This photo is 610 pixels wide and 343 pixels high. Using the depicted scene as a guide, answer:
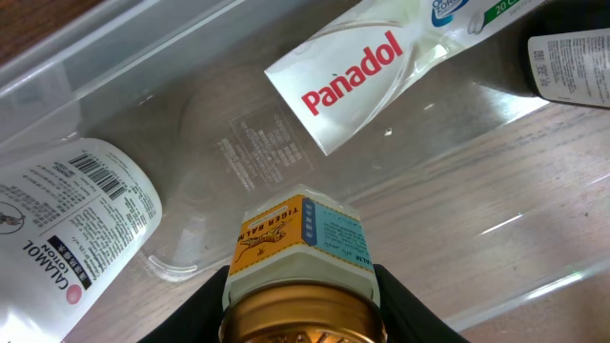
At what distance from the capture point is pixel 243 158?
183 mm

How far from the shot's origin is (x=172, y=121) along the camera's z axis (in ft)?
0.570

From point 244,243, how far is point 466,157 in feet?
0.523

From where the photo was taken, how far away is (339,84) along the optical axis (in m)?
0.138

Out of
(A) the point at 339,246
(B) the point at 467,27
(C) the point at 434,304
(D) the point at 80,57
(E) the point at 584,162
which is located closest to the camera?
(A) the point at 339,246

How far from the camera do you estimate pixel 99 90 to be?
0.547 ft

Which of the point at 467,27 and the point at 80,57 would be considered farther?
the point at 80,57

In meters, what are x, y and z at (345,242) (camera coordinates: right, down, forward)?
(0.011, 0.019, 0.082)

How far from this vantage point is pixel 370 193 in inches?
7.72

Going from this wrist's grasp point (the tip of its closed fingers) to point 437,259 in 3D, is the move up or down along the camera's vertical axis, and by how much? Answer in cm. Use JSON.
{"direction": "down", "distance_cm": 2.8}

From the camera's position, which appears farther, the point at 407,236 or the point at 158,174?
the point at 407,236

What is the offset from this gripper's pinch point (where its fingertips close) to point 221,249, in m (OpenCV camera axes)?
(-0.055, 0.017, 0.109)

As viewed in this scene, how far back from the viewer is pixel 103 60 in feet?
0.532

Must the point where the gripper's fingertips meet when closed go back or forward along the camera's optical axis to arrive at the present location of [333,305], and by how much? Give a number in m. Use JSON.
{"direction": "back", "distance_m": 0.031}

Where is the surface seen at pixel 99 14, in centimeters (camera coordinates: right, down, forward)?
(-10.5, -8.0, 15.5)

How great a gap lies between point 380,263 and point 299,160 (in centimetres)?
9.5

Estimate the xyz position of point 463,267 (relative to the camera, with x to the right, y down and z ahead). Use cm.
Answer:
(11.3, 6.8, 22.0)

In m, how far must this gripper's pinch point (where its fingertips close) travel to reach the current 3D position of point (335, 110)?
0.080

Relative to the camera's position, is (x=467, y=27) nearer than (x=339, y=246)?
No

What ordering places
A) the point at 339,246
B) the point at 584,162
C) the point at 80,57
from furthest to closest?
the point at 584,162 → the point at 80,57 → the point at 339,246

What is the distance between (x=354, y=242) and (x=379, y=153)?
111 millimetres

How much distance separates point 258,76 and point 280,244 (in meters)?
0.116

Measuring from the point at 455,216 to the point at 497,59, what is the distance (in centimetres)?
9.9

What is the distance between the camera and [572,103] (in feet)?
0.495

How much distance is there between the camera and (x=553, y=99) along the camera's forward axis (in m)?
0.159

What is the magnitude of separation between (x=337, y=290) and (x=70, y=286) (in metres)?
0.102

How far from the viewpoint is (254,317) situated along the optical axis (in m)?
0.065
